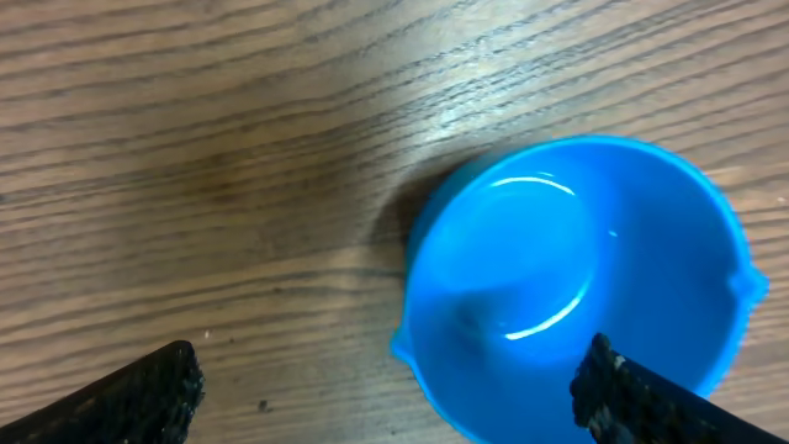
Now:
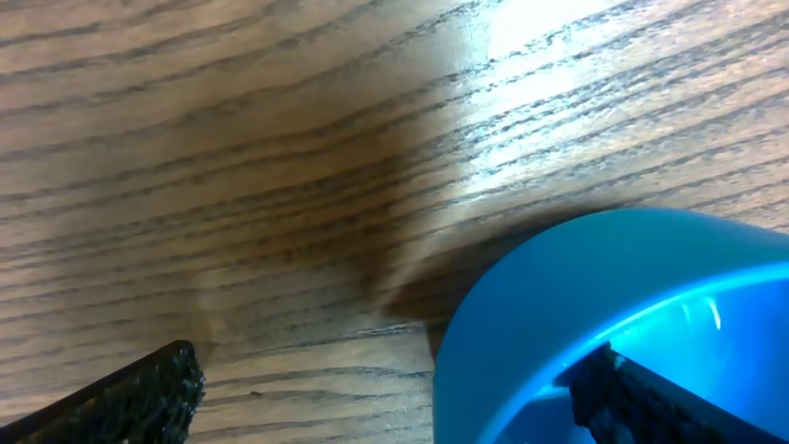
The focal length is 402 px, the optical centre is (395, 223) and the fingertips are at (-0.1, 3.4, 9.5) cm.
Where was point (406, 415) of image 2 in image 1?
[387, 306]
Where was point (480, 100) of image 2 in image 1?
[434, 79]
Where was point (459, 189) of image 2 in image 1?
[422, 137]
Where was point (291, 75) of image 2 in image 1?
[312, 60]
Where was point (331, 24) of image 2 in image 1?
[339, 27]
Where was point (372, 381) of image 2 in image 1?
[363, 279]
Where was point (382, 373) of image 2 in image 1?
[370, 272]
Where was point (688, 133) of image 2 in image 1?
[568, 102]
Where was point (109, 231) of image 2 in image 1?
[179, 167]
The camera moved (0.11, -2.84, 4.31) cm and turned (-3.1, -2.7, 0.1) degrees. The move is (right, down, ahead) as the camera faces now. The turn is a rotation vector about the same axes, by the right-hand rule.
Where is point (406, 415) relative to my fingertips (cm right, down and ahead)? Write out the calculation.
Match in image 1: (387, 306)
Lens distortion: small
Without the rotation = (387, 306) rotated by (3.1, 2.7, -0.1) degrees = (406, 284)
Shift in y = 284 - 415 = -131 px
Pixels from centre = 284 - 223 = 61 px
Depth = (focal length * move down - pixels from centre * move ahead) / shift = (402 * (-2.84) - 61 * 4.31) / (-131) = (-1141.68 - 262.91) / (-131) = -1404.59 / (-131) = 10.7 cm
Right of the camera = (x - centre x) * depth / focal length = (406 - 395) * 10.7 / 402 = 0.3 cm
Down from the camera = (y - centre y) * depth / focal length = (415 - 223) * 10.7 / 402 = 5.1 cm
From the fingertips = (right, down, depth) - fingertips = (0.3, 5.1, 10.7) - (-0.1, 3.4, 9.5) = (0.4, 1.7, 1.2) cm
Would the fingertips close on that exact spot? no
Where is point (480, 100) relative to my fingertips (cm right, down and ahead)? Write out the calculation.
Match in image 1: (434, 79)
Lens distortion: small
Without the rotation = (434, 79) rotated by (3.1, 2.7, -0.1) degrees = (454, 53)
Shift in y = 53 - 100 = -47 px
Pixels from centre = 53 - 223 = -170 px
Depth = (focal length * move down - pixels from centre * move ahead) / shift = (402 * (-2.84) - (-170) * 4.31) / (-47) = (-1141.68 - (-732.7)) / (-47) = -408.98 / (-47) = 8.7 cm
Right of the camera = (x - centre x) * depth / focal length = (480 - 395) * 8.7 / 402 = 1.8 cm
Down from the camera = (y - centre y) * depth / focal length = (100 - 223) * 8.7 / 402 = -2.7 cm
From the fingertips = (right, down, depth) - fingertips = (1.8, -2.7, 8.7) - (-0.1, 3.4, 9.5) = (1.9, -6.1, -0.8) cm
Would the fingertips close on that exact spot? no
